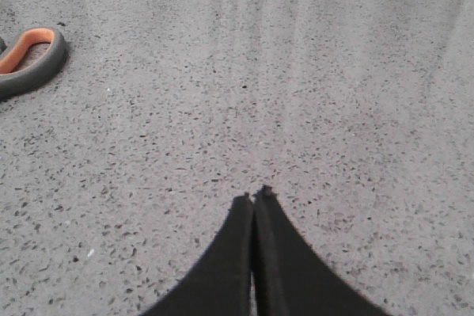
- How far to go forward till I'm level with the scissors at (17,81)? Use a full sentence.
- Only counting the approach direction, the scissors at (17,81) is forward of the fingertip plane by 0.122 meters.
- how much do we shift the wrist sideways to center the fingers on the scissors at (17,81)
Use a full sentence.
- I need to move sideways to line up with the scissors at (17,81), and the move is 0.137 meters to the left.
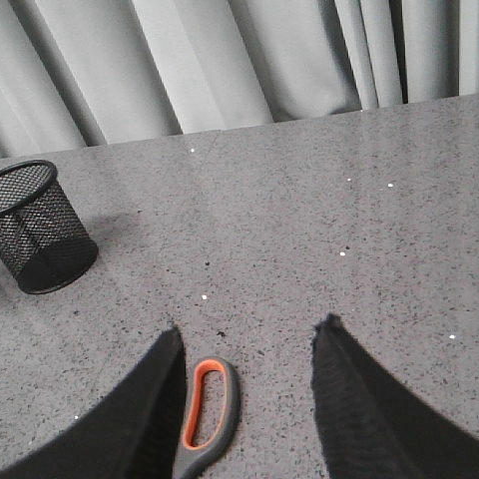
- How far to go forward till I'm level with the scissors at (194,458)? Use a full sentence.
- Only counting the approach direction, the scissors at (194,458) is forward of the fingertip plane by 0.123 meters.
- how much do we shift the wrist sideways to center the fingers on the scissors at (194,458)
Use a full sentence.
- I need to move sideways to line up with the scissors at (194,458), and the move is 0.033 meters to the left.
